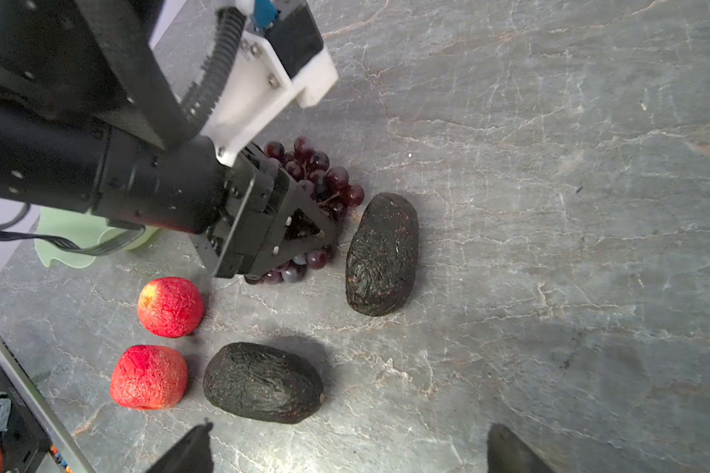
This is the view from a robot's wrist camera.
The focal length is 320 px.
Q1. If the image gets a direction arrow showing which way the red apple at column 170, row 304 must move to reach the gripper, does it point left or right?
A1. Right

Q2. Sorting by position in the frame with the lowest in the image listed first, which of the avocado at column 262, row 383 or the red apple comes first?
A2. The avocado

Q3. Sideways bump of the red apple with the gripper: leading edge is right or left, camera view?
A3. Left

